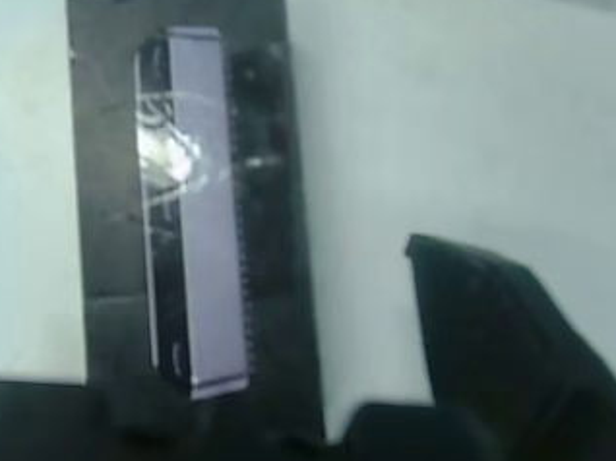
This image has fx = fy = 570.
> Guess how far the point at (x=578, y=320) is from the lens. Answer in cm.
Maybe 16.7 cm.
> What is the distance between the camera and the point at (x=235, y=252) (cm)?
About 13.6 cm from the camera.
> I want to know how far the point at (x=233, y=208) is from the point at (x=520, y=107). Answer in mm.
It's about 88 mm.
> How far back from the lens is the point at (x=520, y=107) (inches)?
Around 6.9 in.
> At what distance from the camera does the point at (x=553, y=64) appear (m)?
It's 0.179 m away.
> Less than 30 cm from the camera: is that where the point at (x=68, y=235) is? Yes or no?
yes
